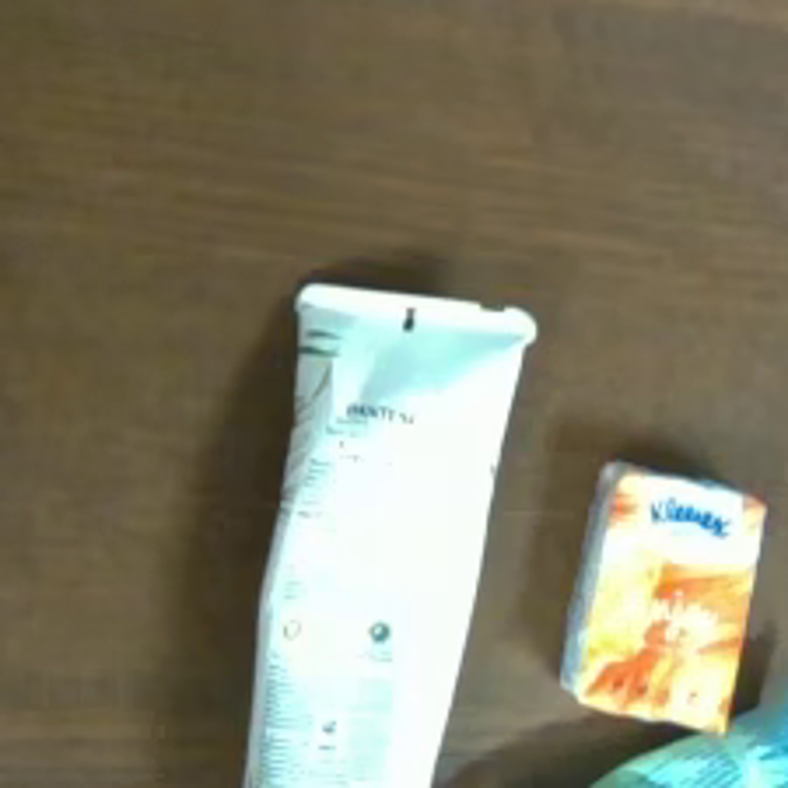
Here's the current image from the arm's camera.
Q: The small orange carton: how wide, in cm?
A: 5.4 cm.
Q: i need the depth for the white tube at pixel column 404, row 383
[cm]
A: 34.0 cm.
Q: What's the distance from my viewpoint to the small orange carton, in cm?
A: 35.6 cm.
